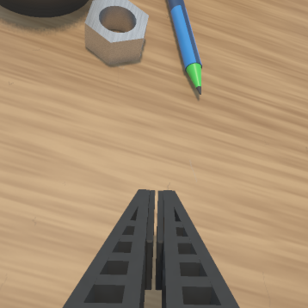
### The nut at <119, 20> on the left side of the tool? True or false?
True

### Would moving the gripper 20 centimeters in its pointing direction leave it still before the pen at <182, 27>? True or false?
False

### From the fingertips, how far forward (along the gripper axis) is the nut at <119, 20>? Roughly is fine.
10 centimeters

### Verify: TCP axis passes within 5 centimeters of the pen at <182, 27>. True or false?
False

